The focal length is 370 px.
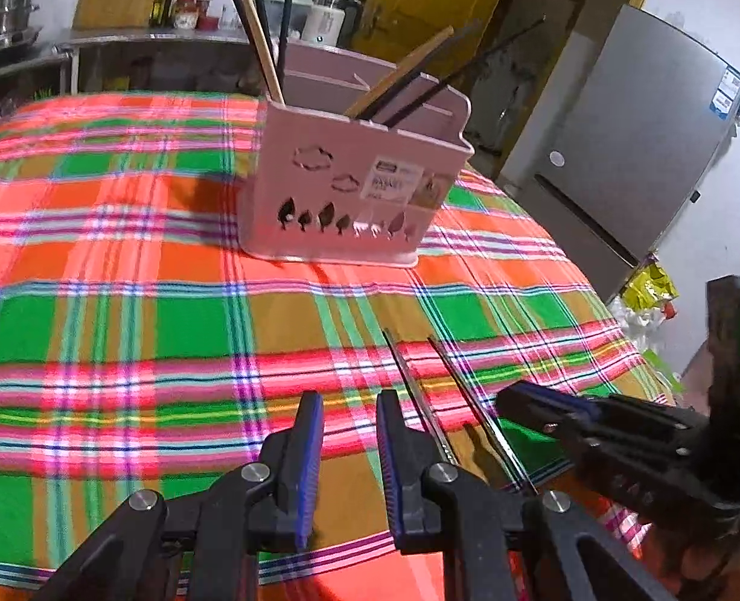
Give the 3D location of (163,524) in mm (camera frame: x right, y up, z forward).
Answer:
(-44, -48, 60)

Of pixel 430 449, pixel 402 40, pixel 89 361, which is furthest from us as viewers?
pixel 402 40

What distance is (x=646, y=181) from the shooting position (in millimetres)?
881

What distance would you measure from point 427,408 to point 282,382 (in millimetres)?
84

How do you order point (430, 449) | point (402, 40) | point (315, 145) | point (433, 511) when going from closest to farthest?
point (433, 511) → point (430, 449) → point (315, 145) → point (402, 40)

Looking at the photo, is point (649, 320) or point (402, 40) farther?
point (402, 40)

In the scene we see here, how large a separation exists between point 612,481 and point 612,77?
4.240 feet

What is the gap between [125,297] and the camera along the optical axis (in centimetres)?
18.3

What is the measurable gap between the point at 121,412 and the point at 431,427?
0.165 meters

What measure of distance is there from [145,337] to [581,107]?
1.339m

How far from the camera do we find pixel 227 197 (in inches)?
11.36

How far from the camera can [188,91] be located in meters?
1.271

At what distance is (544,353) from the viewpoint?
285mm

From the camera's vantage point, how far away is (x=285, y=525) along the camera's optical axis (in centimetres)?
6.7

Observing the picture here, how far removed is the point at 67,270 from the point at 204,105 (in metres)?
0.387

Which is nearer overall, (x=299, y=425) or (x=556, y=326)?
(x=299, y=425)

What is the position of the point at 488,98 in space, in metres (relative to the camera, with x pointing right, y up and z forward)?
(1.250, 2.099, 3.324)

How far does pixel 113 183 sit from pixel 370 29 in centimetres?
155.8

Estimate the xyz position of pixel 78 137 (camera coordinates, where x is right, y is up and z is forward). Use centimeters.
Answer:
(-30.6, 17.5, 27.3)

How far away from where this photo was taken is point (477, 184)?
0.500 m

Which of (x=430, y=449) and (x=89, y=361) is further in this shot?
(x=89, y=361)

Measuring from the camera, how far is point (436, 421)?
20.4 centimetres

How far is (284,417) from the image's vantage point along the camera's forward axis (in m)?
0.176
